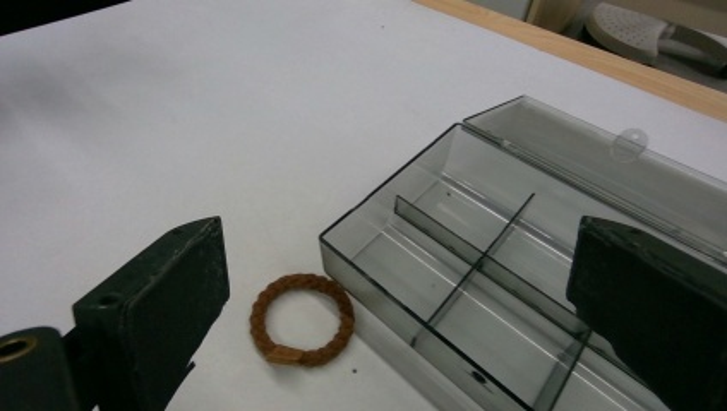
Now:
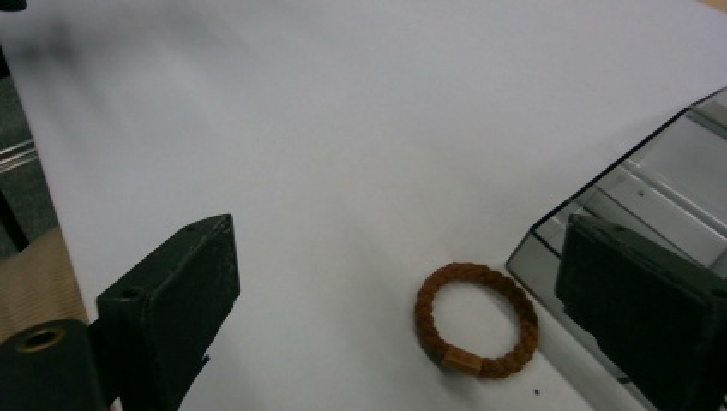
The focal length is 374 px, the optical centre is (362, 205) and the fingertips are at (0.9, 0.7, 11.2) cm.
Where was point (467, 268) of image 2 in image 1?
[294, 278]
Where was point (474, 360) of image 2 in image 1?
[297, 354]
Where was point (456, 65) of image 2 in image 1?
[299, 103]
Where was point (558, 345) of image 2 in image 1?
[372, 329]
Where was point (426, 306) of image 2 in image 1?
[257, 317]
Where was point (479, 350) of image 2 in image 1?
[306, 344]
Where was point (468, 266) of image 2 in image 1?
[296, 276]
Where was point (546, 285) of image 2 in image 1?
[353, 282]
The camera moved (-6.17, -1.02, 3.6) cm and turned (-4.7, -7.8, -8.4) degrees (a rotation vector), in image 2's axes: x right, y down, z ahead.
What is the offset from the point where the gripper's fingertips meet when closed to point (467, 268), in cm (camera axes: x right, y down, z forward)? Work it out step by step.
In image 1: (294, 278)
Lens distortion: small
Without the rotation = (294, 278) rotated by (4.7, 7.8, 8.4) degrees = (339, 239)
Disparity in x = 339 - 467 = -128 px
Pixels from centre = 339 - 362 = -23 px
Depth = (focal length * move right - pixels from centre * move ahead) / disparity = (374 * (-6.17) - (-23) * 3.6) / (-128) = (-2307.58 - (-82.8)) / (-128) = -2224.78 / (-128) = 17.4 cm
Right of the camera = (x - centre x) * depth / focal length = (467 - 362) * 17.4 / 374 = 4.9 cm
Down from the camera = (y - centre y) * depth / focal length = (268 - 205) * 17.4 / 374 = 2.9 cm
From the fingertips = (right, down, depth) - fingertips = (4.9, 2.9, 17.4) - (0.9, 0.7, 11.2) = (4.0, 2.2, 6.2) cm
Between the fingers? no
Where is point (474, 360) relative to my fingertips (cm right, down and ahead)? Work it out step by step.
In image 1: (297, 354)
Lens distortion: small
Without the rotation = (297, 354) rotated by (4.7, 7.8, 8.4) degrees = (332, 310)
Disparity in x = 332 - 474 = -142 px
Pixels from centre = 332 - 362 = -30 px
Depth = (focal length * move right - pixels from centre * move ahead) / disparity = (374 * (-6.17) - (-30) * 3.6) / (-142) = (-2307.58 - (-108)) / (-142) = -2199.58 / (-142) = 15.5 cm
Right of the camera = (x - centre x) * depth / focal length = (474 - 362) * 15.5 / 374 = 4.6 cm
Down from the camera = (y - centre y) * depth / focal length = (360 - 205) * 15.5 / 374 = 6.4 cm
From the fingertips = (right, down, depth) - fingertips = (4.6, 6.4, 15.5) - (0.9, 0.7, 11.2) = (3.7, 5.7, 4.3) cm
Between the fingers? no
